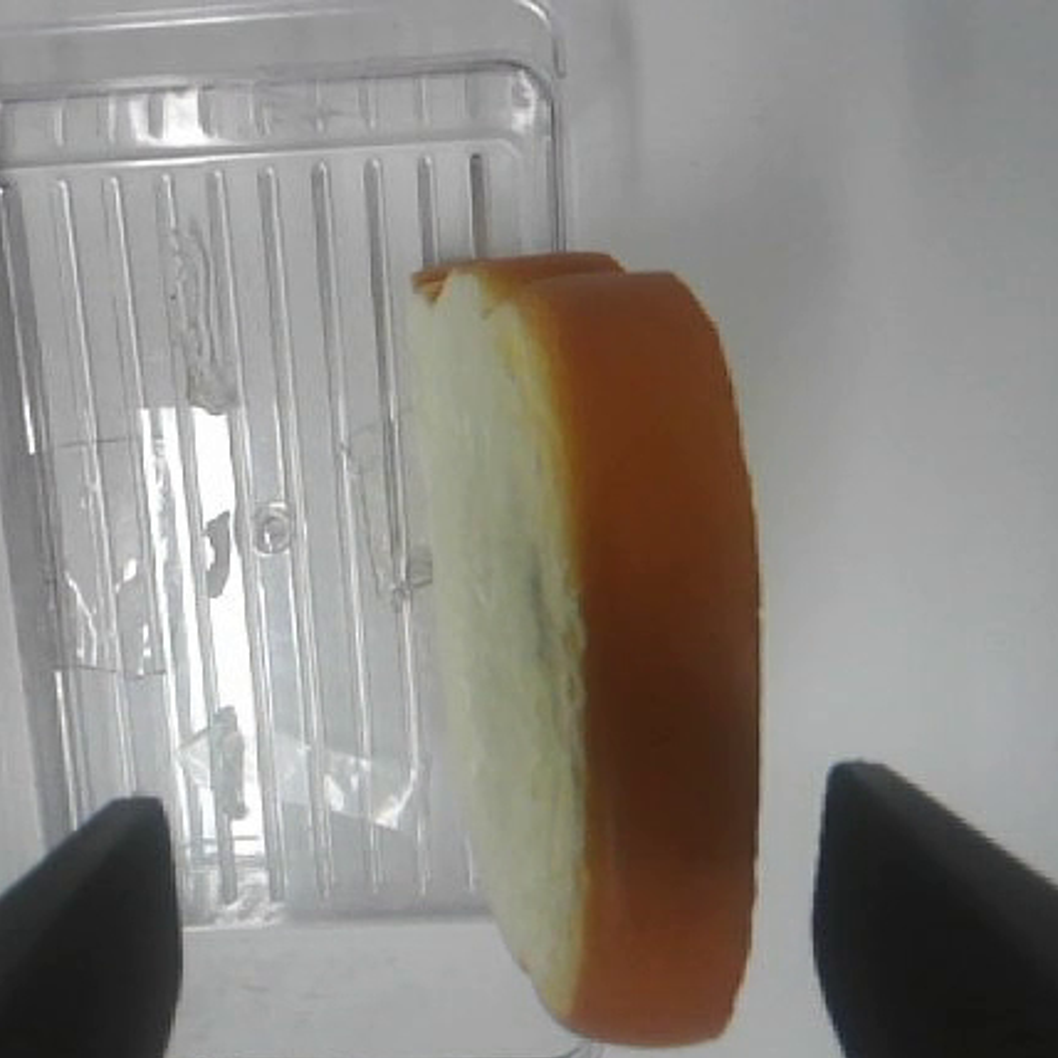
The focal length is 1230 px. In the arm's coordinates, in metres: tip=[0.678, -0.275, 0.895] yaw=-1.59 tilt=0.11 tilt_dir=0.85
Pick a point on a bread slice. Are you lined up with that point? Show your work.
Bread slice: pixel (646, 698)
Spot straight below the gripper: (517, 494)
Offset right in the picture ≈ 0.016 m
Offset up in the picture ≈ 0.019 m (as if seen from straight overhead; perspective puts the point's pixel below the landing spot)
Picture right, in the arm's axes = (cos(yaw), sin(yaw)) = (cos(-1.59), sin(-1.59)) = (-0.019, -1.000)
Picture up, in the arm's axes = (-sin(yaw), cos(yaw)) = (1.000, -0.019)
Move = offset right × picture right + offset up × picture up = 0.016 × (-0.019, -1.000) + 0.019 × (1.000, -0.019) = (0.019, -0.016) m
Goal = tip + move = (0.678, -0.275) + (0.019, -0.016) = (0.697, -0.291) m
Length of the move = √(0.019² + (-0.016)²) = 0.025 m
Lined up (within 0.02 m)? 0.025 ≥ 0.02, so no
